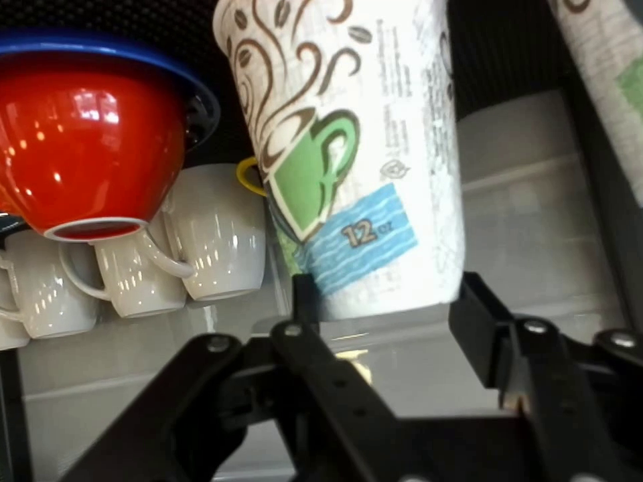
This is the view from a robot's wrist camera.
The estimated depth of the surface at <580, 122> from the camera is 13.7 inches.
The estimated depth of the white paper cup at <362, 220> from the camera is 5.8 inches.
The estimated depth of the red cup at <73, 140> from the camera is 7.3 inches.
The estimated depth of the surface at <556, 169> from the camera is 14.3 inches.
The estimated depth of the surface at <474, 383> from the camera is 15.1 inches.
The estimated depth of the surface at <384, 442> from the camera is 3.1 inches.
